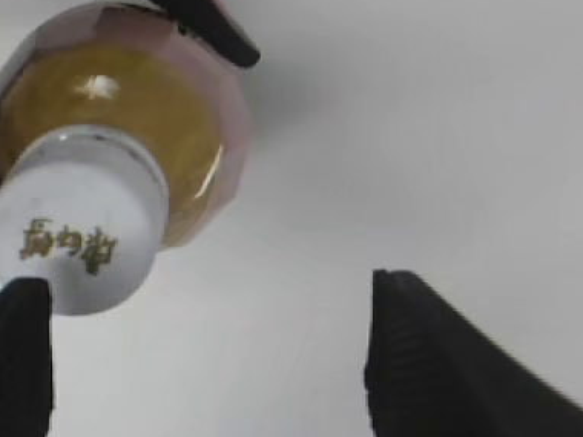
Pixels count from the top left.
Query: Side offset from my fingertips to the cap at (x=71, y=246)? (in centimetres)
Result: 2.4 cm left, more or less.
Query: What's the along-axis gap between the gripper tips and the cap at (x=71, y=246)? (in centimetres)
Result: 1.0 cm more.
